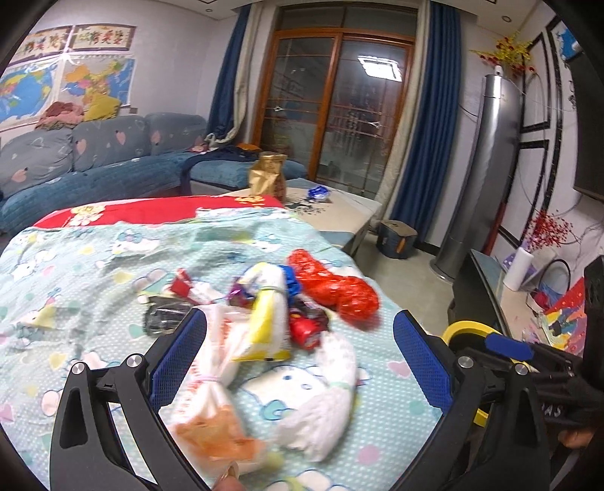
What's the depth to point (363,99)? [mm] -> Close to 2016 millimeters.
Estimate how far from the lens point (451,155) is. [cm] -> Approximately 163.2 centimeters.
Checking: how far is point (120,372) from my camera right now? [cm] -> 5.1 centimeters or so.
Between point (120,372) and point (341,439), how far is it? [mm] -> Looks like 180 millimeters.
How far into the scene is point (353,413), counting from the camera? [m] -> Close to 0.169 meters.
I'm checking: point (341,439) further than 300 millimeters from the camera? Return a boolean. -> false
